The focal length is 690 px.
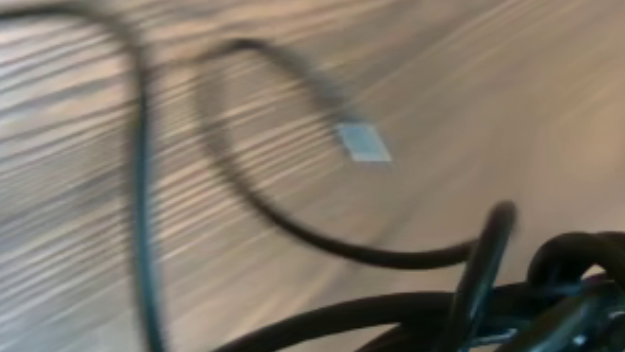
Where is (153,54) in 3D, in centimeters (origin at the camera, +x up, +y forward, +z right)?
(4.9, 29.8, -6.3)

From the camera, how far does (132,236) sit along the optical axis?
11.62 inches

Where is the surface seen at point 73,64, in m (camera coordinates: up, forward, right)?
(0.041, 0.276, -0.087)

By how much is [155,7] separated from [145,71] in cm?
2.6

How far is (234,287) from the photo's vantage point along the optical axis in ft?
1.085

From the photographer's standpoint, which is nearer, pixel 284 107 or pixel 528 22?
pixel 284 107

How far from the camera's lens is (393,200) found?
15.91 inches

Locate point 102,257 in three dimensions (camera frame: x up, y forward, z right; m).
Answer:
(-0.033, 0.287, -0.082)

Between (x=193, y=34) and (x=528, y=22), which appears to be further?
(x=528, y=22)

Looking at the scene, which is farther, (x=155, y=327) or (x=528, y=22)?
(x=528, y=22)

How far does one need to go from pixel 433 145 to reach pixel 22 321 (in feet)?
0.834

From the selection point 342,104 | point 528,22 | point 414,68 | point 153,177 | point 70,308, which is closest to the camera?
point 70,308

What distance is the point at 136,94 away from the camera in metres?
0.294

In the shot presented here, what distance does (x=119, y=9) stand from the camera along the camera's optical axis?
11.33 inches

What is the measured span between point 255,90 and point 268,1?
0.138ft

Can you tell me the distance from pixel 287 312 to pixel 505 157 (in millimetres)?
218

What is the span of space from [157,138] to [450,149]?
0.205m

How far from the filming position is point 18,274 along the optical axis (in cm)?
26.6

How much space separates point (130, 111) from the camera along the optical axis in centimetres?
29.3

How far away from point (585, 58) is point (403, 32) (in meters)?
0.237

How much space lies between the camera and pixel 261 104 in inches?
13.26

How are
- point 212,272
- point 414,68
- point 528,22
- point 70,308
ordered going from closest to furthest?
1. point 70,308
2. point 212,272
3. point 414,68
4. point 528,22

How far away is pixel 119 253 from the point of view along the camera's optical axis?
0.957ft
